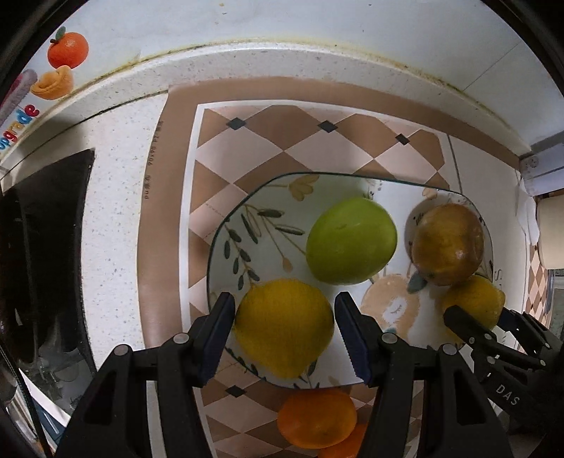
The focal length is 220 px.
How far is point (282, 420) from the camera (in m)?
0.121
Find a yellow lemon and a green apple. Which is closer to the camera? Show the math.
Yellow lemon: pixel (284, 326), depth: about 9.0 cm
Green apple: pixel (351, 245), depth: about 11.2 cm
Depths: 9.0 < 11.2
Answer: yellow lemon
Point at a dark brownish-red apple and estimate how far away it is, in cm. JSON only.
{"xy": [447, 244], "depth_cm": 11.6}
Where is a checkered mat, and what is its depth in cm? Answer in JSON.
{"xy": [268, 141], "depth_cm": 17.0}
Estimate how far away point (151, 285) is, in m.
0.155
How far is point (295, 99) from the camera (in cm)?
17.5
